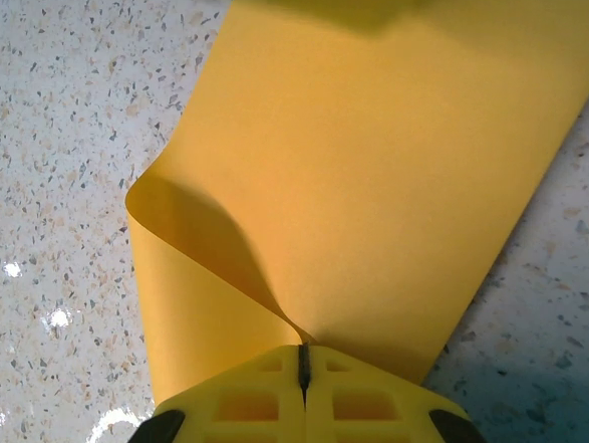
Operator: Checking: how far is the surface at 131,185 from my camera right now?
Robot: 12.8 cm
Operator: Find the distance between the surface at 128,344 and the camera.
Robot: 12.4 cm
Operator: How far are the surface at 144,245 and the surface at 76,161 from each other?
Robot: 5.7 cm
Operator: Measure the straight-line distance from the surface at 128,283 to the surface at 519,30.
Robot: 12.3 cm
Operator: The surface at 76,161 closer than 20 cm to the lens?
Robot: yes
